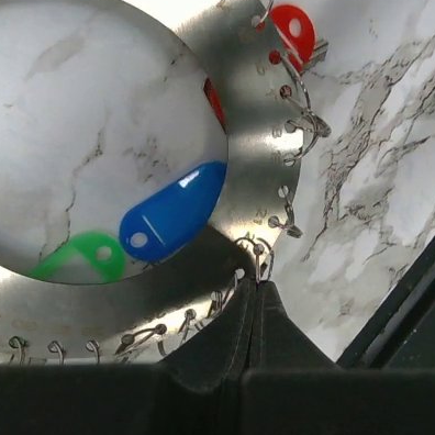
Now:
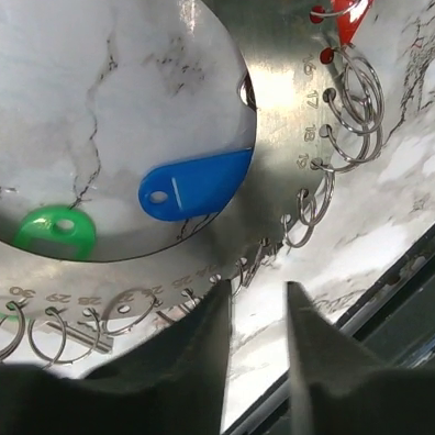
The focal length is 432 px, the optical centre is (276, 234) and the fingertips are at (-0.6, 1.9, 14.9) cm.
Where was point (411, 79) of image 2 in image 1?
[330, 194]
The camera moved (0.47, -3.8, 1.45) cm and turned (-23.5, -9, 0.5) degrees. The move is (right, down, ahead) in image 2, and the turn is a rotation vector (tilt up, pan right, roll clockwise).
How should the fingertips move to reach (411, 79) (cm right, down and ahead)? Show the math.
In image 1: (330, 194)
Lens distortion: small
With the camera's turn undone = (330, 194) rotated by (23.5, 9, -0.5) degrees = (413, -10)
Disparity in y = -10 - 79 = -89 px
Pixels from centre = -10 - 234 = -244 px
Depth = (focal length * move down - pixels from centre * move ahead) / disparity = (432 * (-3.8) - (-244) * 1.45) / (-89) = (-1641.6 - (-353.8)) / (-89) = -1287.8 / (-89) = 14.5 cm
Right of the camera = (x - centre x) * depth / focal length = (411 - 276) * 14.5 / 432 = 4.5 cm
Down from the camera = (y - centre y) * depth / focal length = (79 - 234) * 14.5 / 432 = -5.2 cm
From the fingertips = (right, down, depth) - fingertips = (4.5, -5.2, 14.5) - (-0.6, 1.9, 14.9) = (5.1, -7.1, -0.4) cm
Is that point where the fingertips would close? no
